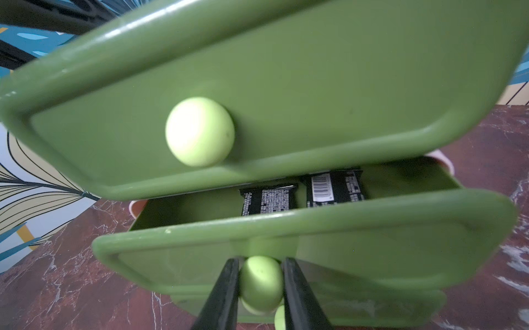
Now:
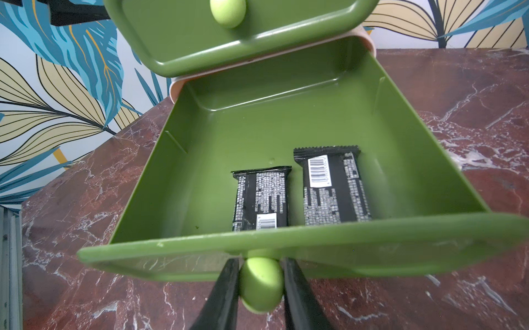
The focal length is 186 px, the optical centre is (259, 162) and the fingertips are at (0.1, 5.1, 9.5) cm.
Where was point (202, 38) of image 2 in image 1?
[168, 165]
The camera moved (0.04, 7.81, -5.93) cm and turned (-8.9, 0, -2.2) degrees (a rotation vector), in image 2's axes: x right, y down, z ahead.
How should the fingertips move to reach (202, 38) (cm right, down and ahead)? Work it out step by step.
Same point in image 1: (168, 165)
Lens distortion: small, but non-square pixels can throw off triangulation
Depth by eye: about 15.1 cm
Right of the camera: about -4.6 cm
Down from the camera: about -9.4 cm
Offset = (right, down, depth) - fingertips = (-4.6, -9.4, 15.1) - (0.1, 5.1, 9.5) = (-4.7, -14.5, 5.6) cm
If I closed now, would that point be between the fingertips? no
